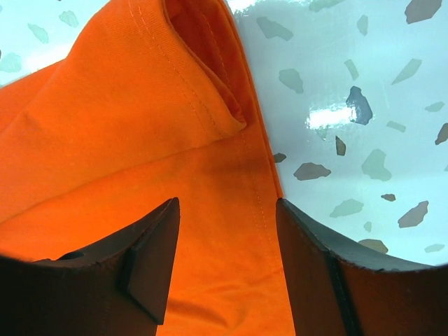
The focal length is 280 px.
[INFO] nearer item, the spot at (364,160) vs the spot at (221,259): spot at (364,160)
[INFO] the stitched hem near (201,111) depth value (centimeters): 14.1
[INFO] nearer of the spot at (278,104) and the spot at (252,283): spot at (278,104)
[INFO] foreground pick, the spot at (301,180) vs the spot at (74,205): spot at (301,180)
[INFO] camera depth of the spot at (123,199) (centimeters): 18.9
